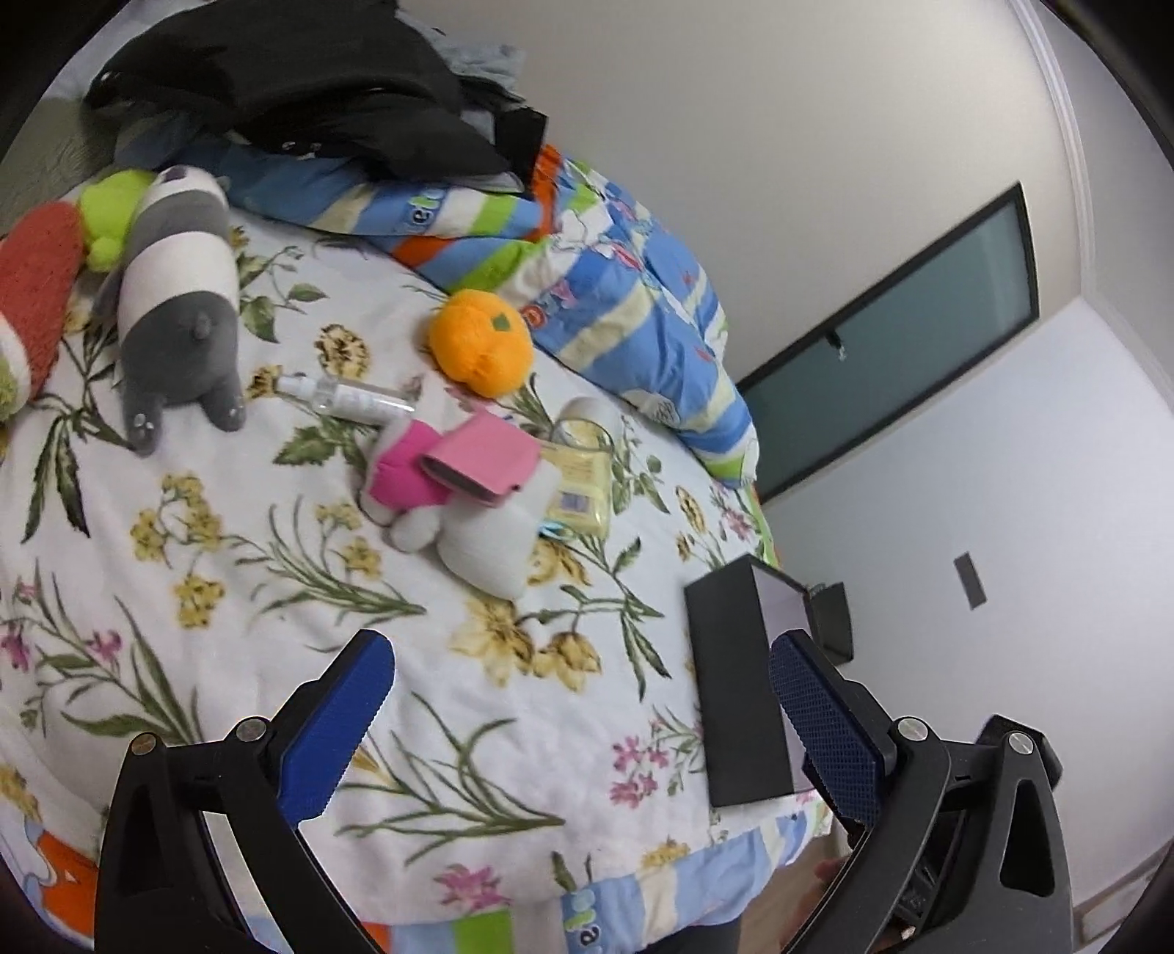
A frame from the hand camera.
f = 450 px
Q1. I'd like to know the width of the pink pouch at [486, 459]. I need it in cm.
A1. 7.7 cm

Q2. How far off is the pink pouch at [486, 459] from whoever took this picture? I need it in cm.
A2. 36.1 cm

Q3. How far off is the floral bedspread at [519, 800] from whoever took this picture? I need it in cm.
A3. 31.0 cm

